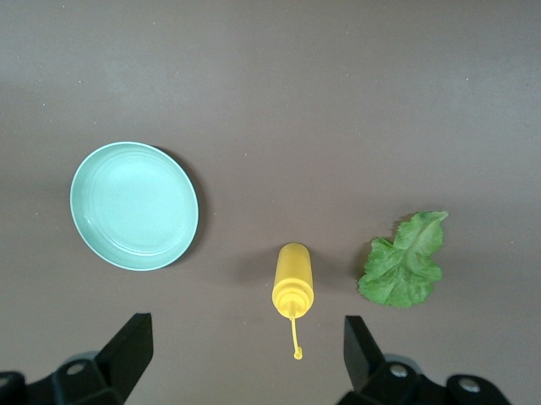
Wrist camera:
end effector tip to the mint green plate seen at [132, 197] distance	15.8 inches
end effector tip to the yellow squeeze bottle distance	7.6 inches
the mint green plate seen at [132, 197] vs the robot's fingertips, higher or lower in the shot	higher
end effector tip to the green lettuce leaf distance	15.1 inches
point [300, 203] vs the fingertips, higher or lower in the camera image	higher
